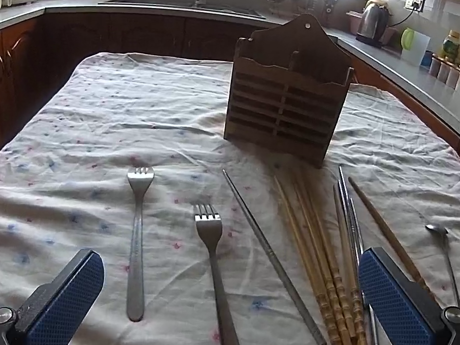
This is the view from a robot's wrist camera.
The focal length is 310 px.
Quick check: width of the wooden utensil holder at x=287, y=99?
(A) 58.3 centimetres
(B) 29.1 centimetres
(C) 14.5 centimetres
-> C
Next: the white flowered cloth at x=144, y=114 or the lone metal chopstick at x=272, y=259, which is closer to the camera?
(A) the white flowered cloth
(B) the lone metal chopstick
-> B
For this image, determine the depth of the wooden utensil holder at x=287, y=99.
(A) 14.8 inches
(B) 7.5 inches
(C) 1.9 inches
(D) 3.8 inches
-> A
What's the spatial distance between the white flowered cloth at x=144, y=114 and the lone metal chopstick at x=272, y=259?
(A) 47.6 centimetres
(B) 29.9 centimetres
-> B
